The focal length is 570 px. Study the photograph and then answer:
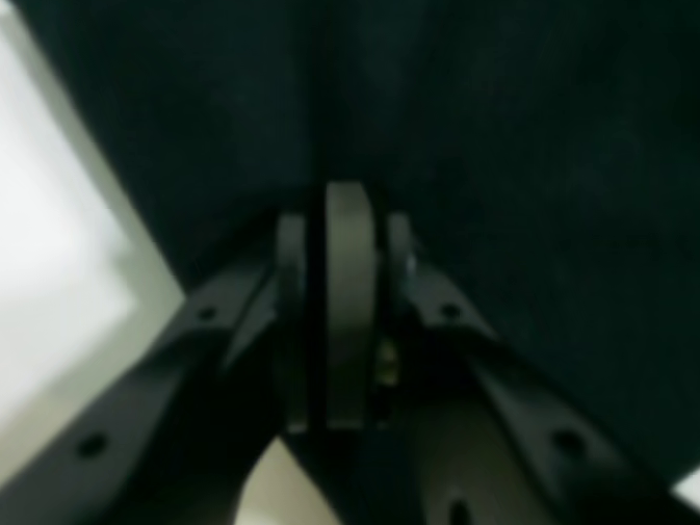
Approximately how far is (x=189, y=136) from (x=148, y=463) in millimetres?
75

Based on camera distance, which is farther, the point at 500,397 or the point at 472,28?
the point at 472,28

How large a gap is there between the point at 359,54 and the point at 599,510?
101mm

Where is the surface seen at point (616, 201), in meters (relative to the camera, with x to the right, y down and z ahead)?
(0.062, -0.014, 0.132)

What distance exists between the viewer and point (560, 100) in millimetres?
132

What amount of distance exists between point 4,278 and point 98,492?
0.082 meters

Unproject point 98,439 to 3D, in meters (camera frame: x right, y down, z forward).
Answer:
(-0.028, 0.020, 0.063)

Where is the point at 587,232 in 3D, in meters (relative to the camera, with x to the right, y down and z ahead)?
(0.054, -0.007, 0.130)

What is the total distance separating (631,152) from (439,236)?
0.051 metres

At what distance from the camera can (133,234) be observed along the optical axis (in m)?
0.118

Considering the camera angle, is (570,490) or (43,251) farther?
(43,251)

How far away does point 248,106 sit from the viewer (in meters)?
0.119

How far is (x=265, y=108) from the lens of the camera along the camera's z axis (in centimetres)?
12.0

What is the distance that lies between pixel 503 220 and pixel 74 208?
0.307 feet

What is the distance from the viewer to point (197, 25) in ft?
0.388

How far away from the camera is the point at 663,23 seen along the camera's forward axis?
0.138 metres

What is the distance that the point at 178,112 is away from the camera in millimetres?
117

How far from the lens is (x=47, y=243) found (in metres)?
0.118

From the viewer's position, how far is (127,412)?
66mm

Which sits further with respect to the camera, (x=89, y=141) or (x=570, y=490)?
(x=89, y=141)

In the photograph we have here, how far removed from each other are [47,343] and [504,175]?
107mm
